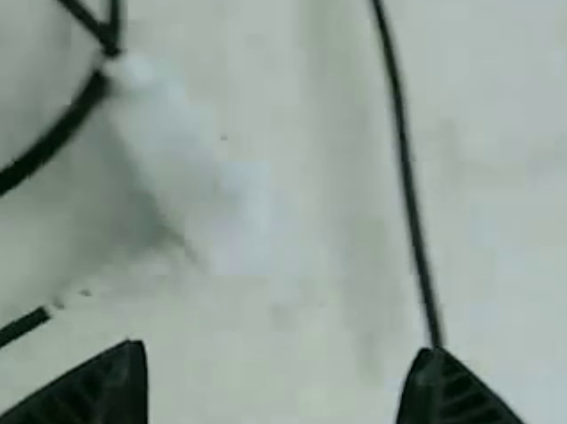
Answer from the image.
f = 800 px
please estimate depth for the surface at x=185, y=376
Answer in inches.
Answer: approx. 8.1 in
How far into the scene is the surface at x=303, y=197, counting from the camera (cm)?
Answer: approx. 21.3 cm
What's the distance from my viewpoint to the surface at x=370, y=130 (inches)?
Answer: approx. 8.5 in
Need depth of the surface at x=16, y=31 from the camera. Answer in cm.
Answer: approx. 20.8 cm
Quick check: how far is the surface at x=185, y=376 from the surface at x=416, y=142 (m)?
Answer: approx. 0.087 m
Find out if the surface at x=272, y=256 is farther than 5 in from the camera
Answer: yep
